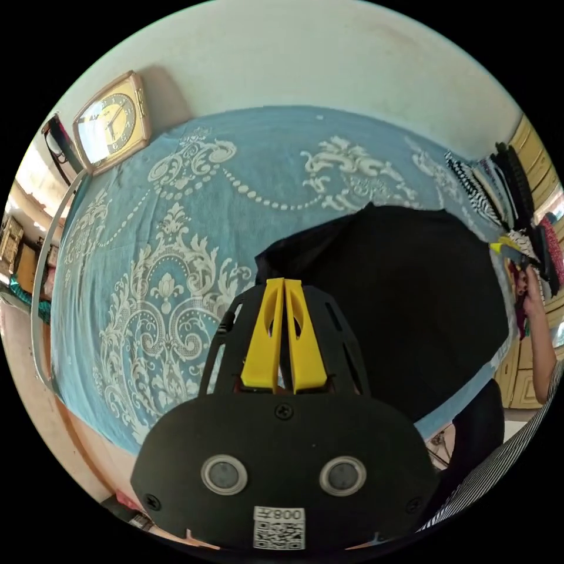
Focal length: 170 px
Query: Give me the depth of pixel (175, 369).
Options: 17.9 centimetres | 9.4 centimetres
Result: 17.9 centimetres
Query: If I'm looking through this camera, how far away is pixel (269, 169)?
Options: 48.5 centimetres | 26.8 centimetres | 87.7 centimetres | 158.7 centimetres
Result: 26.8 centimetres
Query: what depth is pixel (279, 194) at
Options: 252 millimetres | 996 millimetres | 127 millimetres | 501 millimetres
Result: 252 millimetres
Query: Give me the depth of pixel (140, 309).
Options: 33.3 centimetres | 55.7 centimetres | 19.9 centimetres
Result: 19.9 centimetres
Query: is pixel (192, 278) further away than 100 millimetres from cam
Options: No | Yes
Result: Yes
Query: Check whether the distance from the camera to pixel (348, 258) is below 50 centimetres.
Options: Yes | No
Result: Yes
